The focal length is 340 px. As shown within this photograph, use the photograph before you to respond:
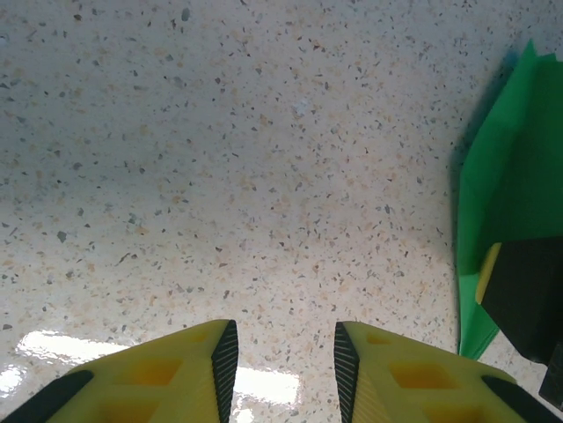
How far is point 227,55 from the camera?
0.501 feet

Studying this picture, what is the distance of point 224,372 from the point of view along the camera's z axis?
0.080m

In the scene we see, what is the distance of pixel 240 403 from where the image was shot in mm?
169

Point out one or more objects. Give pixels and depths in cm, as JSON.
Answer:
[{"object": "plane", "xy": [510, 159], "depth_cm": 20.7}]

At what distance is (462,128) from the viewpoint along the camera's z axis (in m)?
0.202

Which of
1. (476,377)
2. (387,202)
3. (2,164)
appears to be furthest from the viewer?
(387,202)

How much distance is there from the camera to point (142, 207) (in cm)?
14.6

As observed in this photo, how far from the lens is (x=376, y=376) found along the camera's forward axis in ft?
0.203

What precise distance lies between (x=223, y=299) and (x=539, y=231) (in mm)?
170

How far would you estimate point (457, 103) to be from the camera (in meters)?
0.200

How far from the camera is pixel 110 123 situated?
0.457 feet

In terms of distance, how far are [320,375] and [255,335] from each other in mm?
46

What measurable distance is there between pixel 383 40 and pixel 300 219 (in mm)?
105

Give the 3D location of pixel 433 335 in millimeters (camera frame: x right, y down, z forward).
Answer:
(93, 76, 208)

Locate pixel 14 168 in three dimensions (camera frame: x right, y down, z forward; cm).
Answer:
(-10.2, -1.6, 12.9)

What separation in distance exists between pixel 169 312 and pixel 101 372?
9.4cm

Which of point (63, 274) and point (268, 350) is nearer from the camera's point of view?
point (63, 274)
